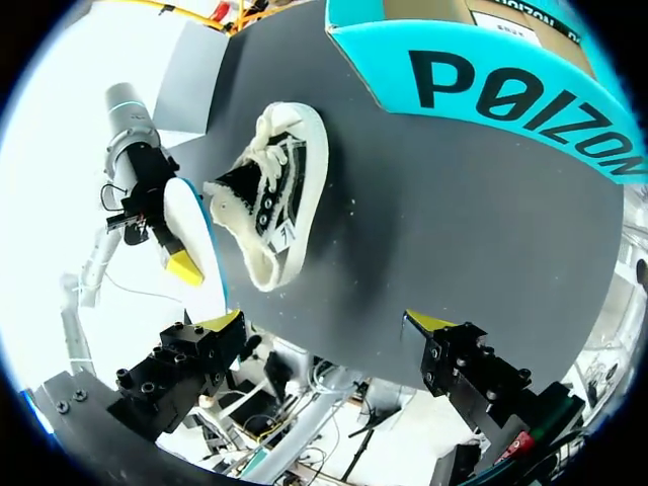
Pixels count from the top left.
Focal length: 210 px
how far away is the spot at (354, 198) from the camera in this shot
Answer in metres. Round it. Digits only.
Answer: 0.26
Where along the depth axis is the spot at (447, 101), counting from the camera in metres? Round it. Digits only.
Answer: 0.15
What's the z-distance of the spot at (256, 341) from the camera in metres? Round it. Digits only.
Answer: 1.44
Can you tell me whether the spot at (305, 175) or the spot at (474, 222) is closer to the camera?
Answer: spot at (474, 222)
